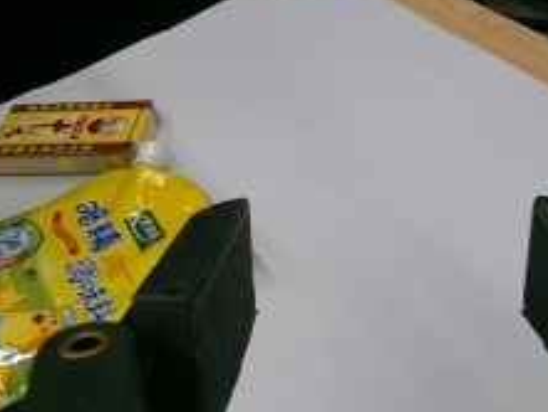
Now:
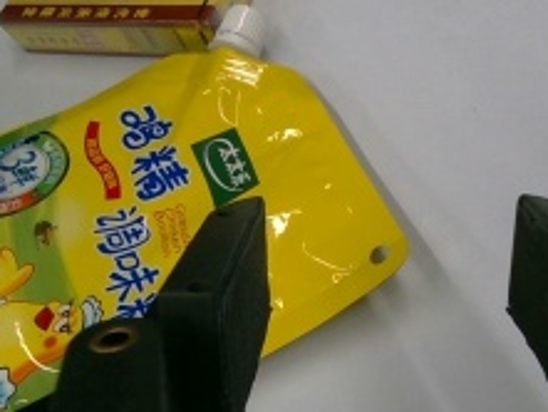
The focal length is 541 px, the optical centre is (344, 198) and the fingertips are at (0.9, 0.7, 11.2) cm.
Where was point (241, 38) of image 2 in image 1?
[151, 159]
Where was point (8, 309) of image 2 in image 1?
[14, 316]
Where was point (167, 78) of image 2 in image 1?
[103, 184]
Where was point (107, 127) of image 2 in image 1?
[67, 214]
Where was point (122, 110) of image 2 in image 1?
[76, 204]
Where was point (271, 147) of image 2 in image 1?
[173, 217]
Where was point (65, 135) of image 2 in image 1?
[39, 220]
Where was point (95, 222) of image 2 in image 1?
[64, 266]
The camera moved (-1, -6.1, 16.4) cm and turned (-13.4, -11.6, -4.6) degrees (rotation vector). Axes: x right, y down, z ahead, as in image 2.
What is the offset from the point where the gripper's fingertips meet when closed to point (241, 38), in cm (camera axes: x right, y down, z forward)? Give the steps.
Same point in image 1: (151, 159)
Lens distortion: small, but the point shifts too little to triangulate reliably
Estimated depth ≈ 22.4 cm
Right of the camera = (x - centre x) * depth / focal length = (241 - 344) * 22.4 / 541 = -4.3 cm
Down from the camera = (y - centre y) * depth / focal length = (38 - 198) * 22.4 / 541 = -6.6 cm
From the fingertips = (right, down, depth) - fingertips = (-4.3, -6.6, 22.4) - (0.9, 0.7, 11.2) = (-5.2, -7.3, 11.2) cm
Would closing now pinch that exact spot? no
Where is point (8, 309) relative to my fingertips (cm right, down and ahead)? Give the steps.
Same point in image 1: (14, 316)
Lens distortion: small
With the camera's turn undone = (14, 316) rotated by (13.4, 11.6, 4.6) degrees = (151, 163)
Disparity in y = 163 - 309 = -146 px
Pixels from centre = 163 - 198 = -35 px
Depth = (focal length * move down - pixels from centre * move ahead) / disparity = (541 * (-6.1) - (-35) * 16.4) / (-146) = (-3300.1 - (-574)) / (-146) = -2726.1 / (-146) = 18.7 cm
Right of the camera = (x - centre x) * depth / focal length = (8 - 344) * 18.7 / 541 = -11.6 cm
Down from the camera = (y - centre y) * depth / focal length = (309 - 198) * 18.7 / 541 = 3.8 cm
From the fingertips = (right, down, depth) - fingertips = (-11.6, 3.8, 18.7) - (0.9, 0.7, 11.2) = (-12.5, 3.1, 7.5) cm
Would closing now pinch that exact spot? no
